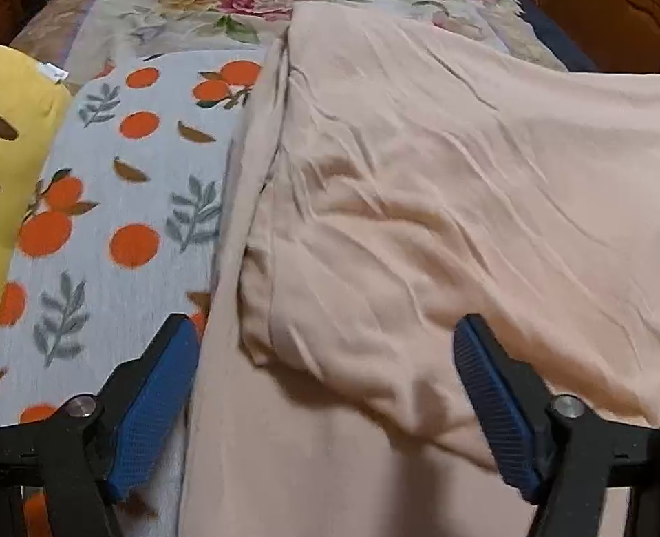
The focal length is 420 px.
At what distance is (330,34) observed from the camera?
211mm

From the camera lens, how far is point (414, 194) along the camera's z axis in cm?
17.9

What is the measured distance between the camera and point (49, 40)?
0.59 metres

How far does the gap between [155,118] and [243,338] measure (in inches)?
4.97

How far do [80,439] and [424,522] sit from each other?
0.10 m

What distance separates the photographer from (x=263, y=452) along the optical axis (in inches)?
4.86

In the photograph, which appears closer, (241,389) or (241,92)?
(241,389)

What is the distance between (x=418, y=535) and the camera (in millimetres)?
113

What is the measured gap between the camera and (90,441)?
0.07 meters

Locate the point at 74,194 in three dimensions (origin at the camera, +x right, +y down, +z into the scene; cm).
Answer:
(-11.4, -3.0, 16.3)

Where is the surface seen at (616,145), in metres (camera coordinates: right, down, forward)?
(0.196, -0.077, 0.233)

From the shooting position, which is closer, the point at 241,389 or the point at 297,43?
the point at 241,389

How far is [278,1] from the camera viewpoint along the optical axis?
810 millimetres

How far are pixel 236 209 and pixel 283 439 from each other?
8.7 centimetres

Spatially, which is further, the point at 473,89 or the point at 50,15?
the point at 50,15

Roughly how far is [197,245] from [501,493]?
14.4 cm

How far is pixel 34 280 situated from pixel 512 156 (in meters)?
0.23

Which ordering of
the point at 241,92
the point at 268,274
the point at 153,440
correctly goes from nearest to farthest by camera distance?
the point at 153,440
the point at 268,274
the point at 241,92

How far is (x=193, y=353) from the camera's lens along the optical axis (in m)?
0.12

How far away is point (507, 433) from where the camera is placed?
0.256 ft

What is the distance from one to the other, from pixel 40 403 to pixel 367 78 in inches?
8.43

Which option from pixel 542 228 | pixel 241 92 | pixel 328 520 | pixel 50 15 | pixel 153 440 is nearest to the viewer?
pixel 153 440

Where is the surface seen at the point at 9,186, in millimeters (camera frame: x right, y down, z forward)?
(-301, -67, 311)
